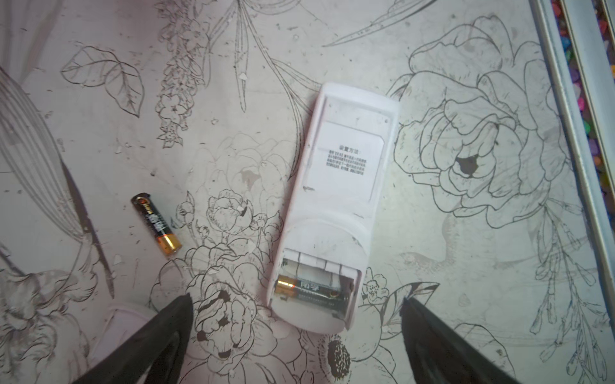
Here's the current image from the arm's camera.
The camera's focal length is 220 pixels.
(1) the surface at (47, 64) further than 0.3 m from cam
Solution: No
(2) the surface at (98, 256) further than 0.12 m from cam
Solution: Yes
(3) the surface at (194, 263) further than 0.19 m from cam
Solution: No
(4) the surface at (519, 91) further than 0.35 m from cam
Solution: No
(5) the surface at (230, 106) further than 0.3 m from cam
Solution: No
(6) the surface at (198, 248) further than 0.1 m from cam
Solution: Yes
